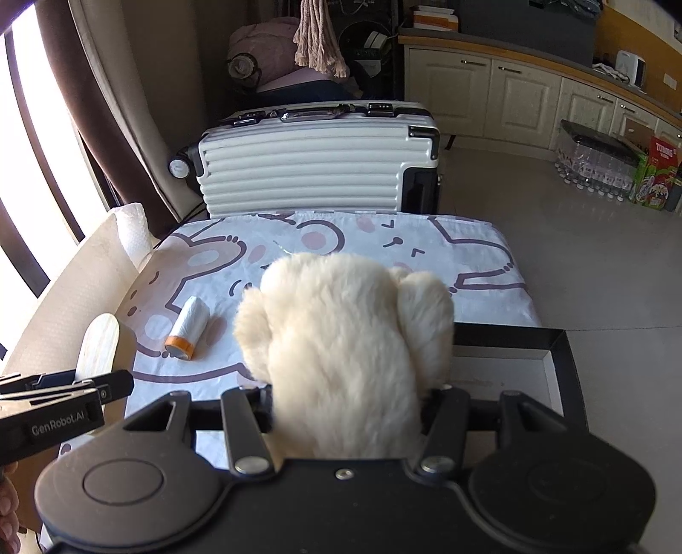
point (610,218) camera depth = 91.6cm.
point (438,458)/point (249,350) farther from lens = Point (249,350).
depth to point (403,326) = 10.5cm.
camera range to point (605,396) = 48.2cm.
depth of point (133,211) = 50.1cm.
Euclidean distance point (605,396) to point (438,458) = 70.2cm.
